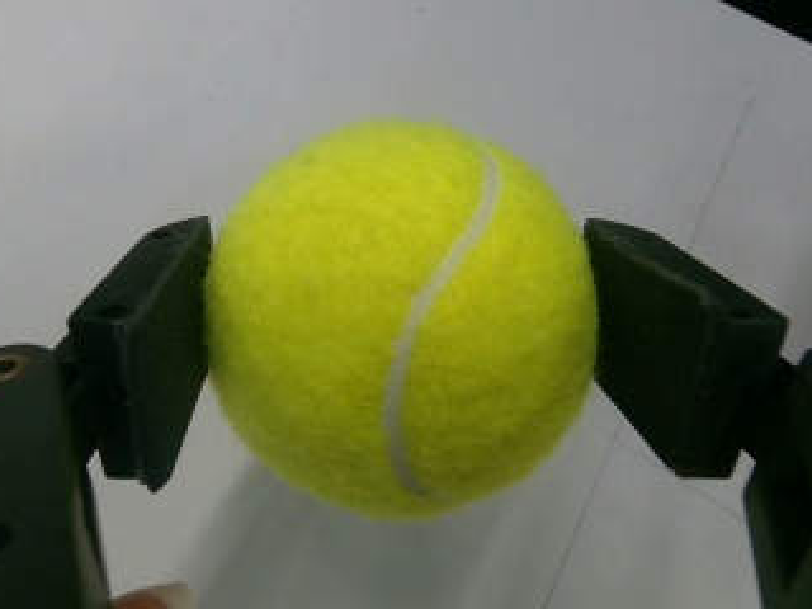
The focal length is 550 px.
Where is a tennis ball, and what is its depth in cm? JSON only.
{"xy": [399, 285], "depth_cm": 7.8}
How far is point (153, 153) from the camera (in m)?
0.199
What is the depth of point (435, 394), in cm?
8.0
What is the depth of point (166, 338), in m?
0.085
